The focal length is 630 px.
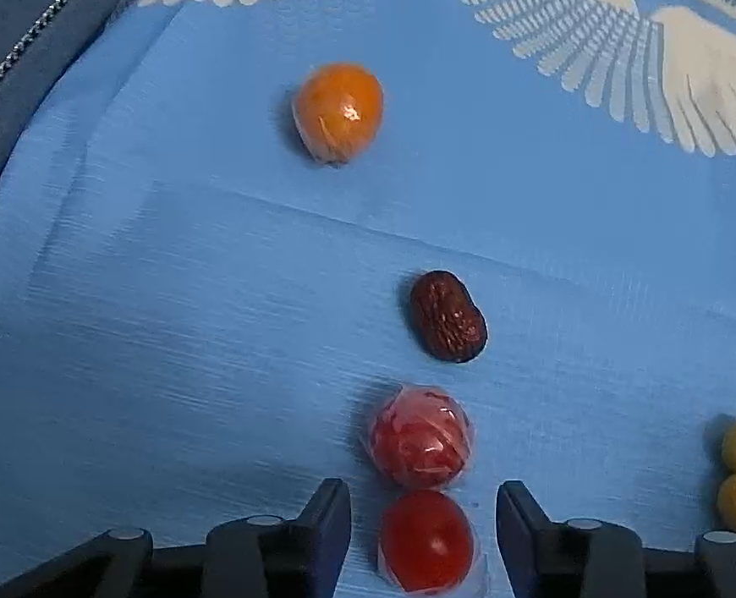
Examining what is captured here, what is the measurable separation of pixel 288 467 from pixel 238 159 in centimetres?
13.0

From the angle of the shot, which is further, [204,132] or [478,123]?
[478,123]

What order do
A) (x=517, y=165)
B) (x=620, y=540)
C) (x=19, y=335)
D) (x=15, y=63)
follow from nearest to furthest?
(x=620, y=540)
(x=19, y=335)
(x=15, y=63)
(x=517, y=165)

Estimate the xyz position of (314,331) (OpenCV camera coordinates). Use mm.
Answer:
(-19, 11, 224)

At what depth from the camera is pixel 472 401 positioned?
22.3 centimetres

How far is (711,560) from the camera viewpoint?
0.08 metres

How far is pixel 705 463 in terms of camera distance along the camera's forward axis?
8.89 inches

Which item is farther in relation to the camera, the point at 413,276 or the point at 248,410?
the point at 413,276

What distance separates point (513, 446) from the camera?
21.7 centimetres

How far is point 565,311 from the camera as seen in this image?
0.25 metres

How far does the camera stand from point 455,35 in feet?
1.07

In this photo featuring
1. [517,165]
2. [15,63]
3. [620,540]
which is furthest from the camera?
[517,165]

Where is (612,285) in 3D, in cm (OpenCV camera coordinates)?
(10.6, -0.7, 26.0)

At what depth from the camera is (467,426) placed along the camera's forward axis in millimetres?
196

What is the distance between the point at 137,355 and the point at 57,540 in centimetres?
6.9

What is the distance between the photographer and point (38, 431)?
7.36 inches

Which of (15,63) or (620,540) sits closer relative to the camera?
(620,540)

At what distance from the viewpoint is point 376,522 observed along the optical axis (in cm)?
19.4

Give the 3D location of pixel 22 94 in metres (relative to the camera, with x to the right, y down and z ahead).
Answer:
(-0.153, -0.091, 0.237)

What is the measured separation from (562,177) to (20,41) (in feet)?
0.83

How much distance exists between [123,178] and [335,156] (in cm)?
8.7

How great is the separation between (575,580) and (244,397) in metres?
0.14

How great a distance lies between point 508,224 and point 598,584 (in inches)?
8.02
